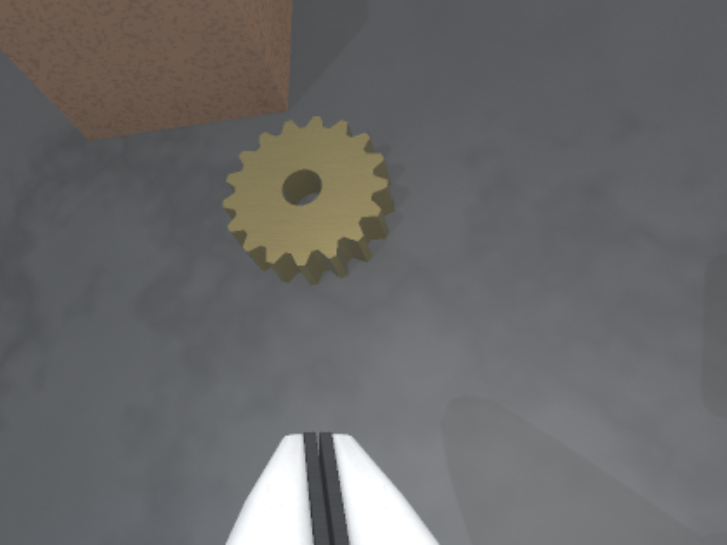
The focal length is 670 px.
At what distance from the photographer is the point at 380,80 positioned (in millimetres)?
228

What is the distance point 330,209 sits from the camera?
0.195 m

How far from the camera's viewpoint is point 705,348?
18.1 centimetres

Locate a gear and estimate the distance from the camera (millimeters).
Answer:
(320,221), 194 millimeters

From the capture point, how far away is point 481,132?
214mm

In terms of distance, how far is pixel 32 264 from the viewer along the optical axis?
0.739 ft
